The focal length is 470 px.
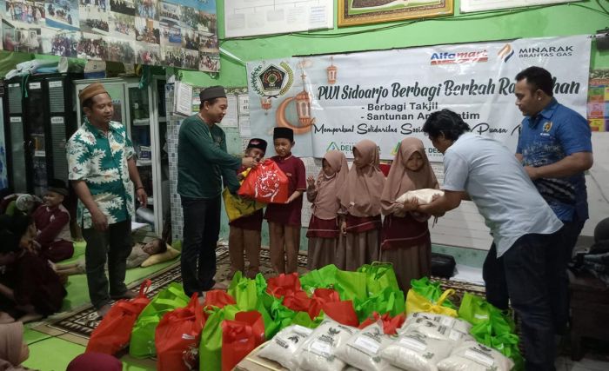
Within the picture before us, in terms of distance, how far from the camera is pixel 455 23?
11.1 feet

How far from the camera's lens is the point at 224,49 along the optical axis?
4.34 meters

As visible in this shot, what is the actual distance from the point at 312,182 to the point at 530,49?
1720 mm

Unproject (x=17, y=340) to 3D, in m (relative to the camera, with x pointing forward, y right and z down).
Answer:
(1.60, -0.98, 0.53)

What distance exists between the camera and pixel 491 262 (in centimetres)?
232

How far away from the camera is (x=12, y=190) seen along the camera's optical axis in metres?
5.58

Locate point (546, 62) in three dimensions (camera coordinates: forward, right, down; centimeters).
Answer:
(311, 161, -82)

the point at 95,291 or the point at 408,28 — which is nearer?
the point at 95,291

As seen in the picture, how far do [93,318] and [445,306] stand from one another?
2.05 meters

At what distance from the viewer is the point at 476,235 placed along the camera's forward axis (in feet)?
11.4

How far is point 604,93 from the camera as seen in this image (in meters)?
2.98

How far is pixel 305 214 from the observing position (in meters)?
4.16

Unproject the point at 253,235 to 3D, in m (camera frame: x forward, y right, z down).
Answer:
(3.29, -0.36, 0.36)

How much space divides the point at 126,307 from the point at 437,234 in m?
2.34

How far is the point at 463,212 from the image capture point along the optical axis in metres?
3.51

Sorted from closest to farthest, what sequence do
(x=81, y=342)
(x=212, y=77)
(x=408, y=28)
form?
(x=81, y=342), (x=408, y=28), (x=212, y=77)

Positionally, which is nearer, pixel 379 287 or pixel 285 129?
pixel 379 287

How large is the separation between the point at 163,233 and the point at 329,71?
7.00 feet

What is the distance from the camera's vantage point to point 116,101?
14.9ft

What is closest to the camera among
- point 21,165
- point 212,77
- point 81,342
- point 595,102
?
point 81,342

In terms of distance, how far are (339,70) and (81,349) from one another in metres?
2.70

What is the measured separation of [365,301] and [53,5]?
8.43 feet

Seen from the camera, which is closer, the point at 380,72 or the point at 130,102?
the point at 380,72
